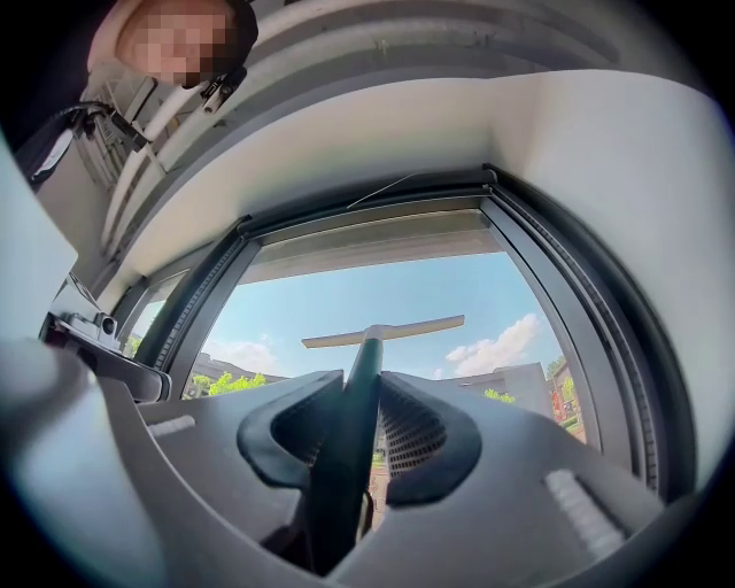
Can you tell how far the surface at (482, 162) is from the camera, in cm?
About 39.3 centimetres.
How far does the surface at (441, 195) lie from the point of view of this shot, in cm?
I'd say 38.5 centimetres.
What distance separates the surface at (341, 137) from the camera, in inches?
15.0 inches from the camera.
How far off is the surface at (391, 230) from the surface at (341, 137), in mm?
It comes to 307 millimetres.
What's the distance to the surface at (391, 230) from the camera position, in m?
It's 0.523 metres away.
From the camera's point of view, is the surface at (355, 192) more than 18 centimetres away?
yep
